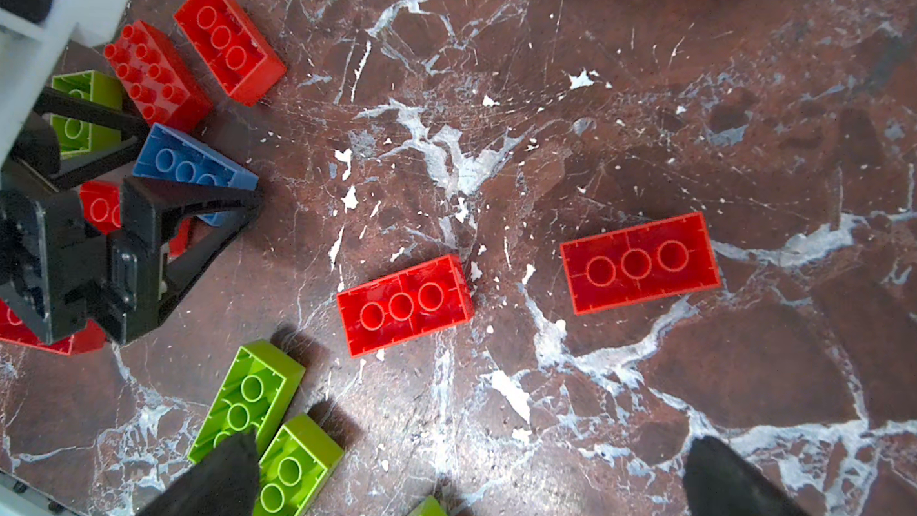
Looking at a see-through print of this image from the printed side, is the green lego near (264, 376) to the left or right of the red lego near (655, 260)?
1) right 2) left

2

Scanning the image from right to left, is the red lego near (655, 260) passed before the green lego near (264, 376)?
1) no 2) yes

2

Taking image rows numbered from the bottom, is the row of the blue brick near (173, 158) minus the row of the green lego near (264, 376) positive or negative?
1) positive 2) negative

1

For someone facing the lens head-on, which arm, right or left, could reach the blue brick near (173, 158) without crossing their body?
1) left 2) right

2

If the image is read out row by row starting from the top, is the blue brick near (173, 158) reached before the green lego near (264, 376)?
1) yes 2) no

1

